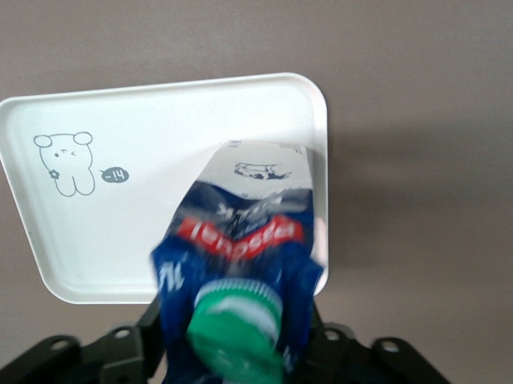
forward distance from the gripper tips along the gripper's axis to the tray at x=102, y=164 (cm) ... 14
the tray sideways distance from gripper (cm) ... left by 14
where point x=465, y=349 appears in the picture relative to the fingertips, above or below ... below
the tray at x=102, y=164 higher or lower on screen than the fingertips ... higher
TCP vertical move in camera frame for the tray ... up
